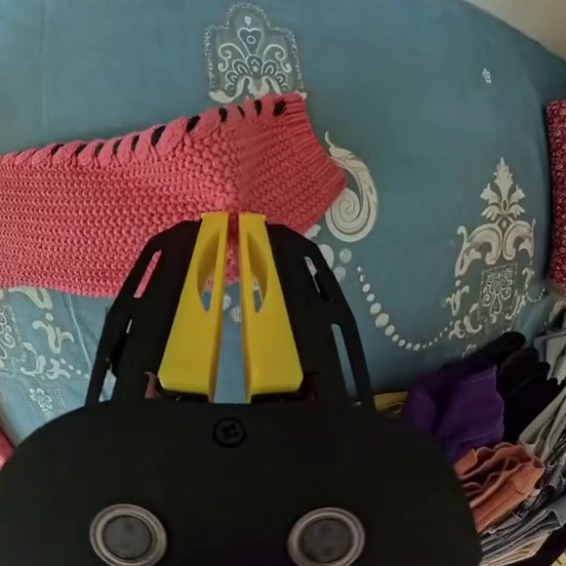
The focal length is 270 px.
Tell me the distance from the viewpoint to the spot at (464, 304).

38.5 cm.

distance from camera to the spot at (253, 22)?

Close to 19.9 cm.

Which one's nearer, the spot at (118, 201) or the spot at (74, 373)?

Looks like the spot at (118, 201).

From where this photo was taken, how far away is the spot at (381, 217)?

About 30.4 cm from the camera.

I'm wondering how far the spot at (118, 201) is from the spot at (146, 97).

approx 10.9 cm

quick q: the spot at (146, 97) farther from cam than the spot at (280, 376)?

yes

